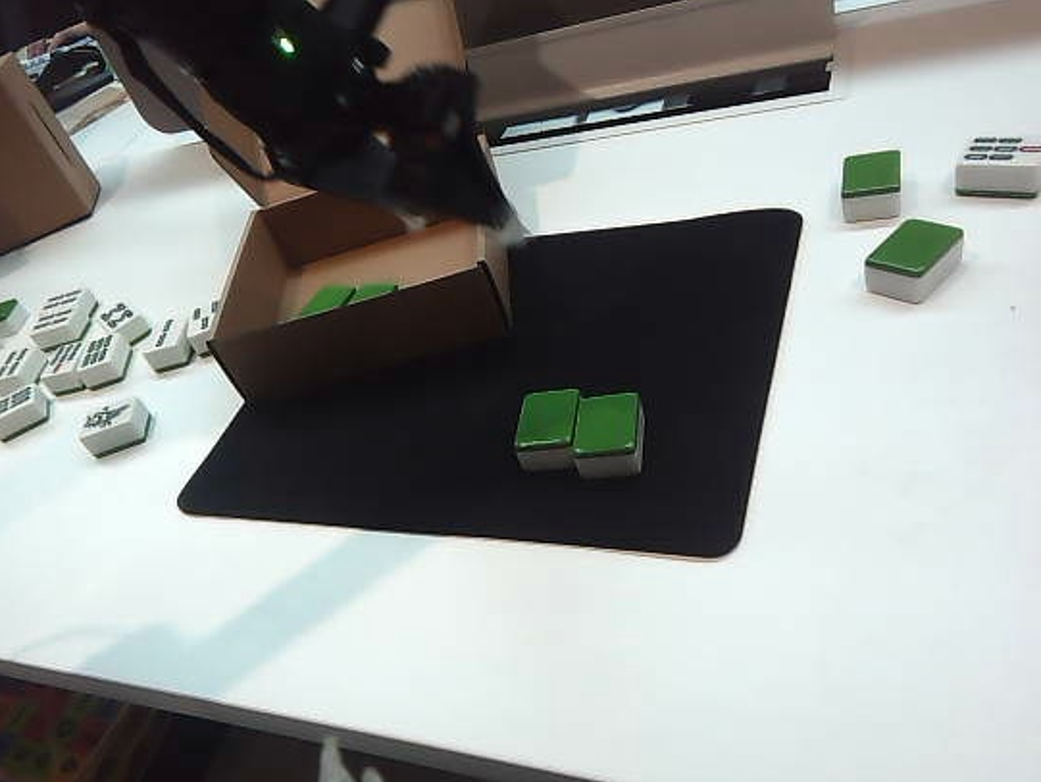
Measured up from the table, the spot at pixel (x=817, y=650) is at 0.0 centimeters.
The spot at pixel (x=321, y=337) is 4.2 centimeters above the table.
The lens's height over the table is 34.4 centimeters.
